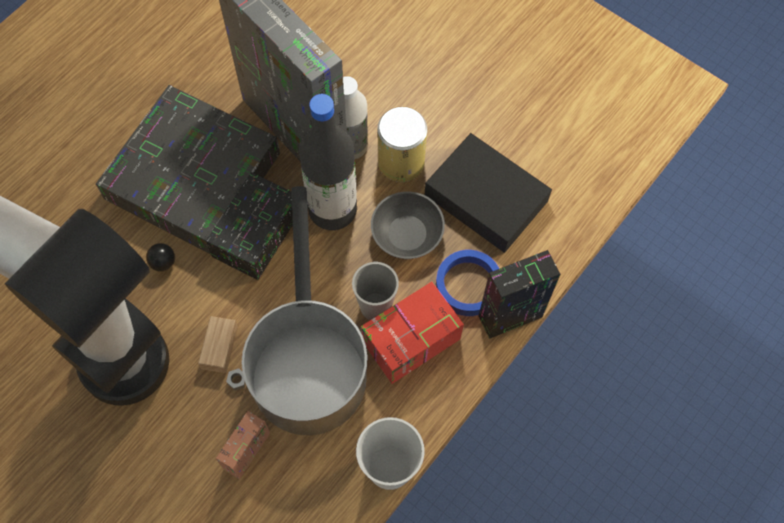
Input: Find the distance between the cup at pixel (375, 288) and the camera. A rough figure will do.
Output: Approximately 1.5m.
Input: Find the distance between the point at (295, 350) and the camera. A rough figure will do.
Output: Approximately 1.5m.
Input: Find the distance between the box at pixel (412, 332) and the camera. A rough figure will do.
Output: Approximately 1.4m.
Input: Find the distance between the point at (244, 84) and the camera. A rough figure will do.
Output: Approximately 1.6m.
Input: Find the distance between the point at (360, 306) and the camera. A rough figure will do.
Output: Approximately 1.4m.
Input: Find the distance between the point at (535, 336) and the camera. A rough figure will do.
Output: Approximately 2.4m.
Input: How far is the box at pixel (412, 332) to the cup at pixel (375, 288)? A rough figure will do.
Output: Approximately 0.1m.
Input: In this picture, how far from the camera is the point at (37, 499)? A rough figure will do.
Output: Approximately 1.4m.
